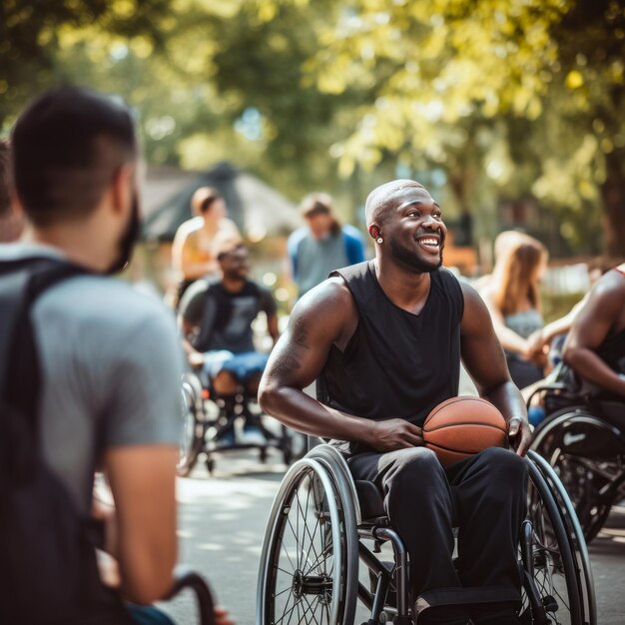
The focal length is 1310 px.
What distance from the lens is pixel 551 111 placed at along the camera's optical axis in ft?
61.3

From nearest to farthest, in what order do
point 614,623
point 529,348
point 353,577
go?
point 353,577 → point 614,623 → point 529,348

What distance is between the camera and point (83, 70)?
129ft

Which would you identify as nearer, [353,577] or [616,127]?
[353,577]

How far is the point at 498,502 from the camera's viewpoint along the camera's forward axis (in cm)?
404

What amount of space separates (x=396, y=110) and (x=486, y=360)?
461 inches

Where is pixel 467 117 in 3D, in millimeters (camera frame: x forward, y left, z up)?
(21406, -2538, 3191)

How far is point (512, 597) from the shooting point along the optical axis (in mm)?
3910

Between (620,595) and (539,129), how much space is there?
15.3 m

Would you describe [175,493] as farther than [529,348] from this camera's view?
No

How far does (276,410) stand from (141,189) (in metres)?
2.28

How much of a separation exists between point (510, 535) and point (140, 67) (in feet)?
149

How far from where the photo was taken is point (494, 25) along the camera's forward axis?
13.5 meters

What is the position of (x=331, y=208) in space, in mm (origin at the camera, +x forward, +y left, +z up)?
(11141, -166, 888)

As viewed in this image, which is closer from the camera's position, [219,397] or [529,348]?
[529,348]

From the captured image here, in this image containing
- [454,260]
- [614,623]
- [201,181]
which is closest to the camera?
[614,623]

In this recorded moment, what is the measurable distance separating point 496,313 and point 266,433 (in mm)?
2236

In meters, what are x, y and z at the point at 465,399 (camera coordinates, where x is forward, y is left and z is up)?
(4.42, -0.52, -0.30)

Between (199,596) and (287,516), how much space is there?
2064 millimetres

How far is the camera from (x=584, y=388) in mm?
6496

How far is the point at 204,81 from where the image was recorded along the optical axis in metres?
36.9

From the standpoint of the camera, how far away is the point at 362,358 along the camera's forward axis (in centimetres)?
460

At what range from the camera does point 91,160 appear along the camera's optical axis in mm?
2252
